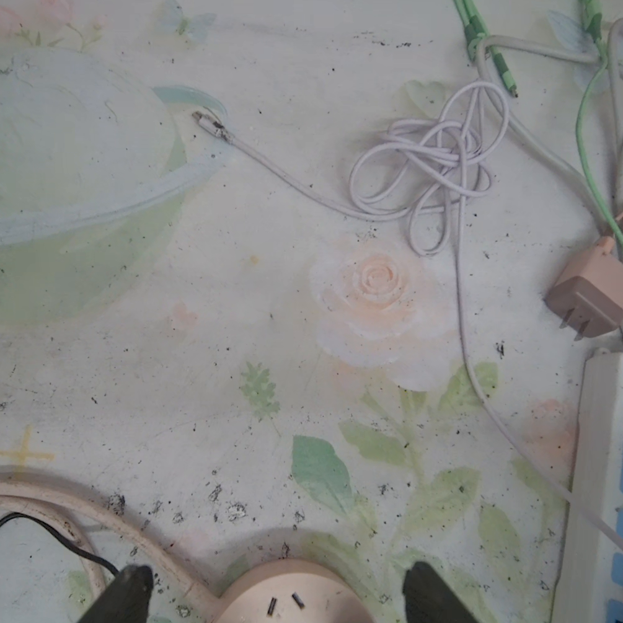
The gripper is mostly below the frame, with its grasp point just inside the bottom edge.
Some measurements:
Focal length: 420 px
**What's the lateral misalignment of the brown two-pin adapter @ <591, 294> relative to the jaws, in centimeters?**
21.4 cm right.

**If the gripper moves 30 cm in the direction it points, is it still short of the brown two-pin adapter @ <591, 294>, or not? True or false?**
False

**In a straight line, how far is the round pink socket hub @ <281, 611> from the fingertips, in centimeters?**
The gap is 13.8 cm.

